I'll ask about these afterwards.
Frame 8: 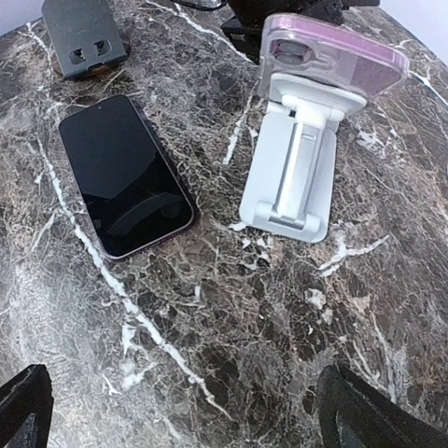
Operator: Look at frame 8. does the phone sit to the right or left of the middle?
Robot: Left
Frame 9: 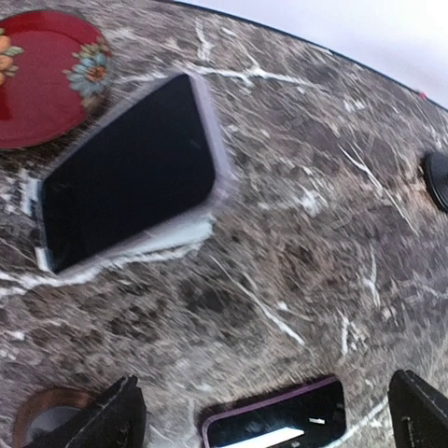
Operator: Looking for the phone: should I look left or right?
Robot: Right
